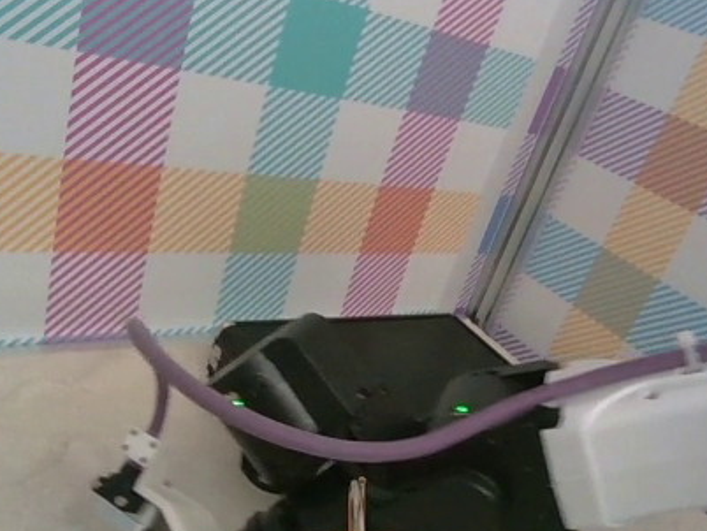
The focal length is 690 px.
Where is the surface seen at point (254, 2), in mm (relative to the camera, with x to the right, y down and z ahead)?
(-86, -227, 616)

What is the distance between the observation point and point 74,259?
627 millimetres

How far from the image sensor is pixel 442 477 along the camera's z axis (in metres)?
0.271

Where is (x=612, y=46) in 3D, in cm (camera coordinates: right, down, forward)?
(31.9, -26.8, 86.3)

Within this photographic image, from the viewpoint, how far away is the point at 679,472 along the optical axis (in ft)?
0.820

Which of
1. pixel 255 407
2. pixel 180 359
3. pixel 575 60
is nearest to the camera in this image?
pixel 255 407

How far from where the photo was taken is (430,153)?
82.7cm

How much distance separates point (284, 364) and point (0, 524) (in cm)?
26.3

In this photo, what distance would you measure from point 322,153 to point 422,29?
165 millimetres

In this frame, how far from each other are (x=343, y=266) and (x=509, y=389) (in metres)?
0.533

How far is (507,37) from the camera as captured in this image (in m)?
0.809

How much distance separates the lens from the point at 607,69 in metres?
0.875

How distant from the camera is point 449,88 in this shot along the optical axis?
31.32 inches

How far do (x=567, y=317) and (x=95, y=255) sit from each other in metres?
0.606

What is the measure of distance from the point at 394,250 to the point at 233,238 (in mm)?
234

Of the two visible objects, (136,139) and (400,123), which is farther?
(400,123)

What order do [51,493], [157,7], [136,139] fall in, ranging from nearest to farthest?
[51,493], [157,7], [136,139]

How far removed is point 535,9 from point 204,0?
40.7cm

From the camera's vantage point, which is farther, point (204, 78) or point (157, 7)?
point (204, 78)

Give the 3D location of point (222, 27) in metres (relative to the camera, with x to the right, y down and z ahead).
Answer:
(-0.113, -0.204, 0.611)

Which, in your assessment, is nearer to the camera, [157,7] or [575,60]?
[157,7]

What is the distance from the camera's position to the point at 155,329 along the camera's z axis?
715 millimetres

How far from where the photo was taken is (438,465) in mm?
278
